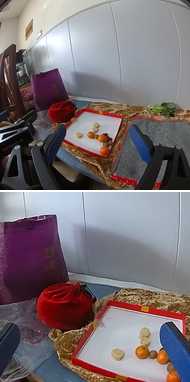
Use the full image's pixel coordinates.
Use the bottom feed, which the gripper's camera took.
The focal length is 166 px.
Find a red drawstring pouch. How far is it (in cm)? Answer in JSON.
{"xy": [65, 307], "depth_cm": 45.4}
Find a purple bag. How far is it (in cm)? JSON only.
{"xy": [29, 256], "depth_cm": 48.7}
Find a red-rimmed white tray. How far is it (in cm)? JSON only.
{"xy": [125, 307], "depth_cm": 54.1}
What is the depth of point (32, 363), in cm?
35.2
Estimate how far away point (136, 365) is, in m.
0.341
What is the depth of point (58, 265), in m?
0.589
